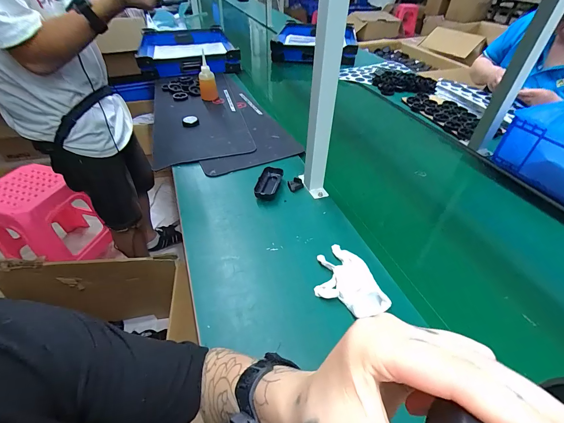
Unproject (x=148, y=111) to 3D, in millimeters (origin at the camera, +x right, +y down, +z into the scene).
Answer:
(-919, -693, 1947)

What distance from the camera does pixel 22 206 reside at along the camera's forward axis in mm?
1104

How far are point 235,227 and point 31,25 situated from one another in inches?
22.52

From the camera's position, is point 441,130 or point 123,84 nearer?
point 441,130

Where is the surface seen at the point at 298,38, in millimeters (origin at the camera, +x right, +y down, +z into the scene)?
(109, -1167, 1901)

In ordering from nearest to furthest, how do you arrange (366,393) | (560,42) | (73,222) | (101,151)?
1. (366,393)
2. (101,151)
3. (560,42)
4. (73,222)

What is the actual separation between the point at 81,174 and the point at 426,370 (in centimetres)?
104.6

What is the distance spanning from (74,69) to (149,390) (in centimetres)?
78.9

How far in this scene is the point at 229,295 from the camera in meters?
0.490

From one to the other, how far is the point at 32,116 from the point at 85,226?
1.087 meters

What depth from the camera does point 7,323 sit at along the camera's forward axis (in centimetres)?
19.4

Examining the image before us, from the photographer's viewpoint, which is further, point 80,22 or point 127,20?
point 127,20

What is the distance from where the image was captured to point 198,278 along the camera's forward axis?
518 millimetres

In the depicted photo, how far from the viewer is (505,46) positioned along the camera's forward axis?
1081 millimetres

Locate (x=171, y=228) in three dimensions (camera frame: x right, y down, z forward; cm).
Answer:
(-59.3, 9.3, 151.3)

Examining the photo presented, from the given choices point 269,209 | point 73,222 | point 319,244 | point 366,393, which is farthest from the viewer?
point 73,222

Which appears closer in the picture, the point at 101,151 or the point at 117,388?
the point at 117,388

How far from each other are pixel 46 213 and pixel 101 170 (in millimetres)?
397

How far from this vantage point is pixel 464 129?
2.960ft

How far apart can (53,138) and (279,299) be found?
76.3cm

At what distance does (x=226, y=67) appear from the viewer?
1370 mm

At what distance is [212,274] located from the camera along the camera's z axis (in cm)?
52.2

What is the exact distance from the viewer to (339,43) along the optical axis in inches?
19.55
